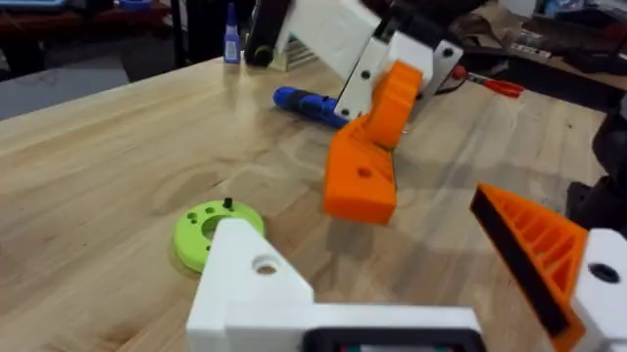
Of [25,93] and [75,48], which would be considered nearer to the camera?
[25,93]

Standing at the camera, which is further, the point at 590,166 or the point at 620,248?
the point at 590,166

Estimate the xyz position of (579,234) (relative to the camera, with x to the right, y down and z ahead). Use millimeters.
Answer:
(93, 19, 123)

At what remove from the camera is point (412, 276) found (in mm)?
361

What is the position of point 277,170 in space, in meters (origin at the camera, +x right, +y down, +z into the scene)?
(-0.044, -0.012, 0.478)

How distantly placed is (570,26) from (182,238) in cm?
158.5

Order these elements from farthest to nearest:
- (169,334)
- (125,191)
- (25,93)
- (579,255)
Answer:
(25,93) → (125,191) → (169,334) → (579,255)

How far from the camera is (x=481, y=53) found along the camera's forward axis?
121.0cm

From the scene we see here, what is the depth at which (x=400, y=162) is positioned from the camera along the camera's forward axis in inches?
20.80

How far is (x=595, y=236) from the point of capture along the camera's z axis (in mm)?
121

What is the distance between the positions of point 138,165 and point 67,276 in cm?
17.2

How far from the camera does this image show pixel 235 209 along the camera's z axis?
1.247ft

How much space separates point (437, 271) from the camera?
1.213 feet

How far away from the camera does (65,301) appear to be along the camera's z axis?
29.7 centimetres

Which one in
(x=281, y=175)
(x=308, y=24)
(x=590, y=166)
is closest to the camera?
(x=308, y=24)

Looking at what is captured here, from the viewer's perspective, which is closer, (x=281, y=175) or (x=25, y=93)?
(x=281, y=175)

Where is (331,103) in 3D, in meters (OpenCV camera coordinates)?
(0.034, -0.123, 0.574)

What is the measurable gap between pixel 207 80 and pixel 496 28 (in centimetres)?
113.6

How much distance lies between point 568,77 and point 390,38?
1315mm

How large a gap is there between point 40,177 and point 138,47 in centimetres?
291.6

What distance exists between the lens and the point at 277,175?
470mm

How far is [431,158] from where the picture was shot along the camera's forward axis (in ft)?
1.801

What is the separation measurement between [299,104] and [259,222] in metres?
0.284
